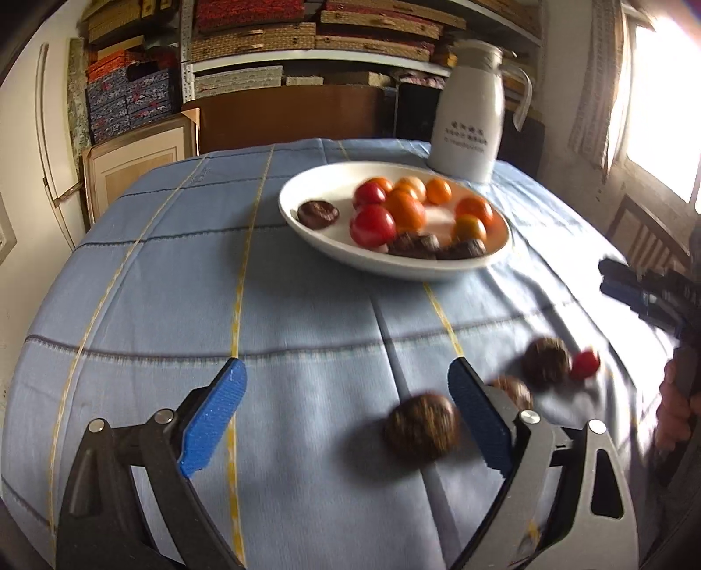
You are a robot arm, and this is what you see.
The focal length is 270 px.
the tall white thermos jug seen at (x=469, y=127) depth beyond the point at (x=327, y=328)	20cm
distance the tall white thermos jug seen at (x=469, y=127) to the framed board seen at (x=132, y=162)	127cm
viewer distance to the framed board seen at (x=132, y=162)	81cm
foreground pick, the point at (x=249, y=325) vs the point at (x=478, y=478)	The point at (x=478, y=478)
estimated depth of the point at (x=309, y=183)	32cm
